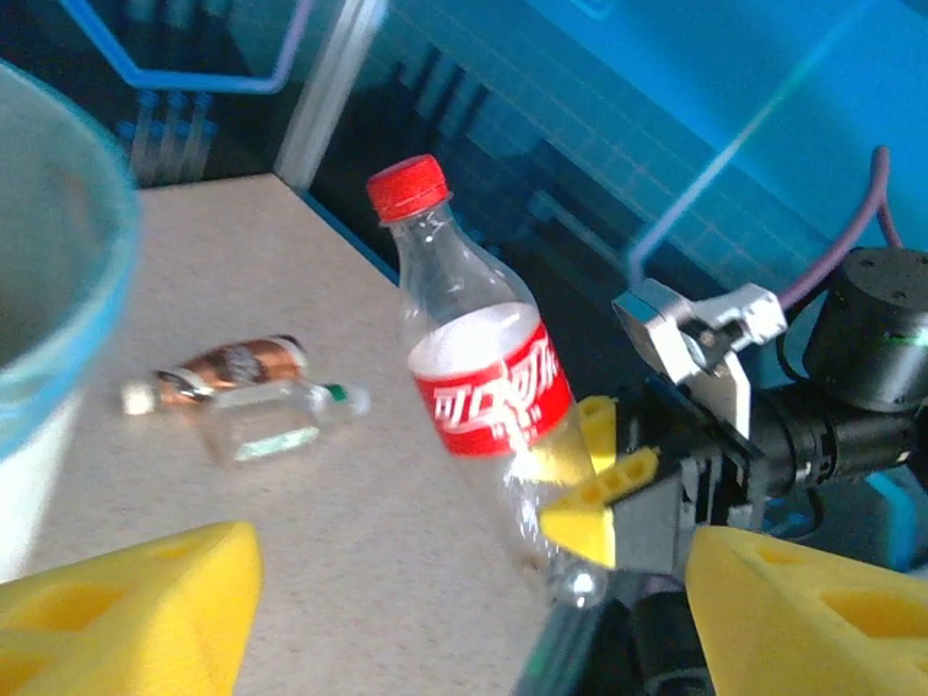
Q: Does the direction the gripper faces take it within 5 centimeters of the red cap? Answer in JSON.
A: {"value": true}
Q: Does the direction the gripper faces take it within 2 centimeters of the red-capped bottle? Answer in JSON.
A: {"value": false}
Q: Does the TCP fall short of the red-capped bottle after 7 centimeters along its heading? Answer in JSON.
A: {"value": true}
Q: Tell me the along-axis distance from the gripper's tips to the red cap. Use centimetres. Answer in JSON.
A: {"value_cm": 15.2}
